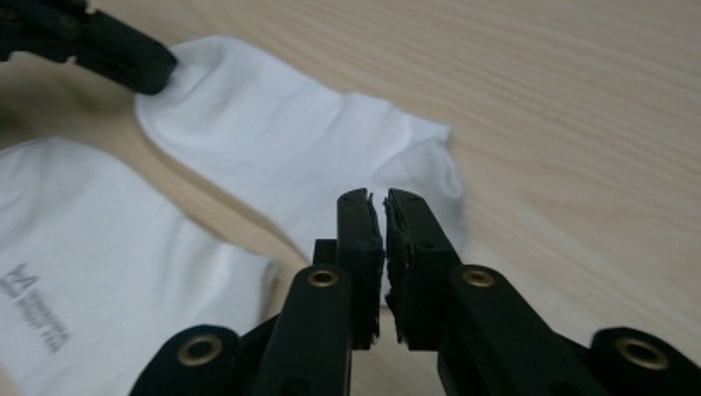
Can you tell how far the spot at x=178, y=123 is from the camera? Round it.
0.19 m
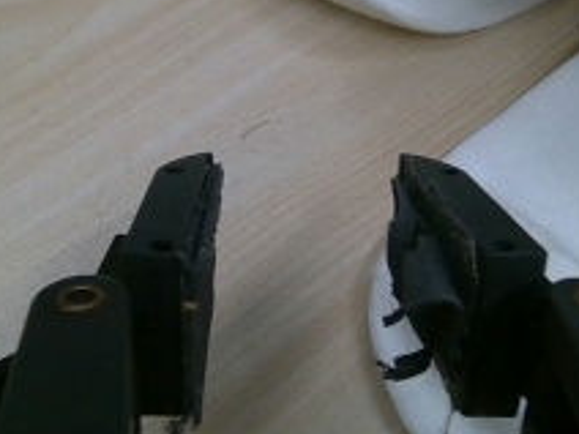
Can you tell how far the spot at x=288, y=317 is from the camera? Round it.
0.13 m
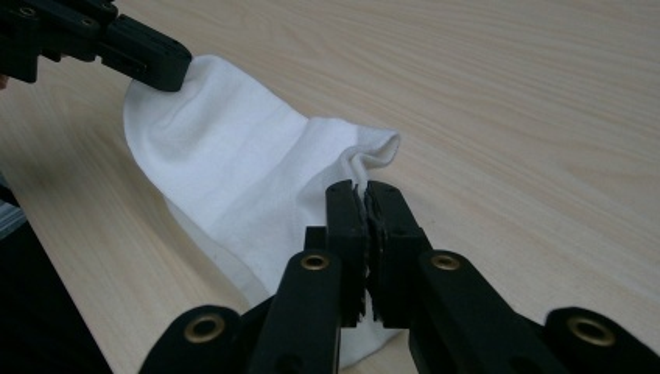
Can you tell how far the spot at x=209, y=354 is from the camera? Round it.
0.05 m
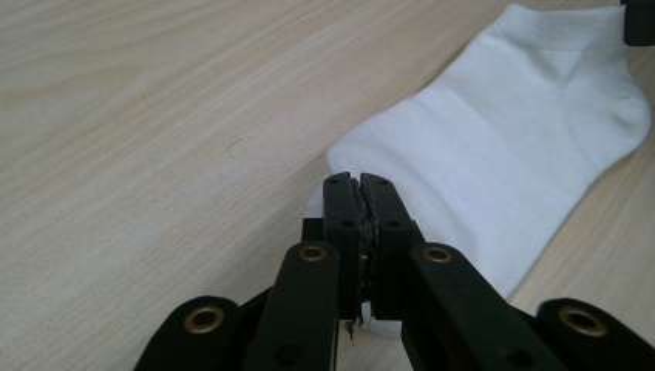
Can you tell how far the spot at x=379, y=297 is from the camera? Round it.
0.08 m
